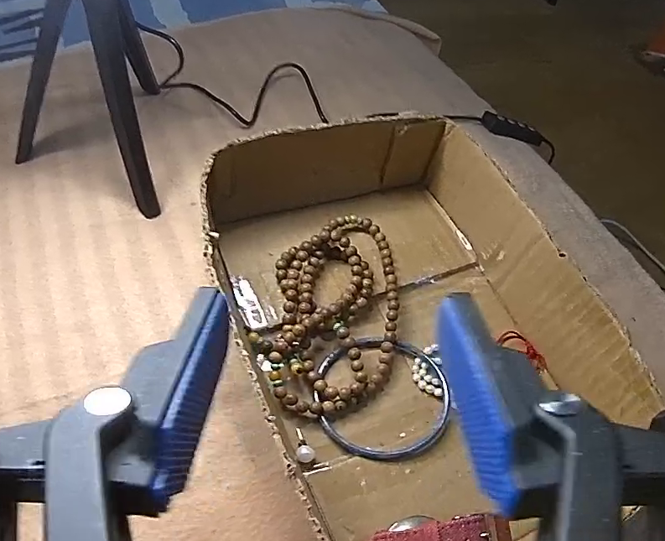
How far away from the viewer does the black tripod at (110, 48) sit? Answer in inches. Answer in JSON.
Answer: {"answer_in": 10.4}
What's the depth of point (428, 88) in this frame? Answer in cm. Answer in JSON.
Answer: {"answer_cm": 45.7}
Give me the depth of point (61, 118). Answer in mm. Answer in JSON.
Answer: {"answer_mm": 362}
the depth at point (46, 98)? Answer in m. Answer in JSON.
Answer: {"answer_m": 0.371}
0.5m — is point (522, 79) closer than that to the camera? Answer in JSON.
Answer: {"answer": false}
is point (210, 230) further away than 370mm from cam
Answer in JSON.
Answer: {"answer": false}
